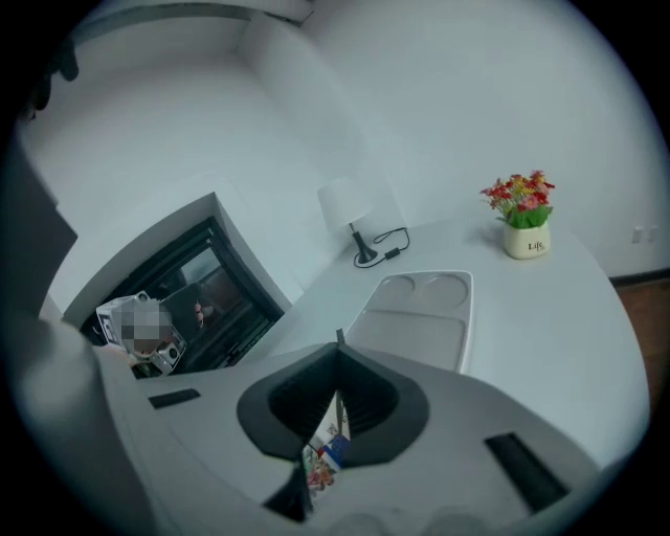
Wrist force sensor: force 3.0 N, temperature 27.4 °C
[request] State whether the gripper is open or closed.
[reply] The gripper looks mostly closed, with a colourful packet between its jaws.
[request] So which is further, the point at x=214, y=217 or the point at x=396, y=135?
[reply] the point at x=214, y=217
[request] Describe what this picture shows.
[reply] A wide-angle view from a gripper shows a white table with a lamp, a divided tray and a pot of colourful flowers, while a colourful packet is visible at the gripper's jaws.
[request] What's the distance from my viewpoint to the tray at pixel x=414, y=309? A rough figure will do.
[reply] 25 cm
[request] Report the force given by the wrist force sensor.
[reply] The wrist force sensor reads 3.0 N.
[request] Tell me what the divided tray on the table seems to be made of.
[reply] Smooth, light-coloured plastic
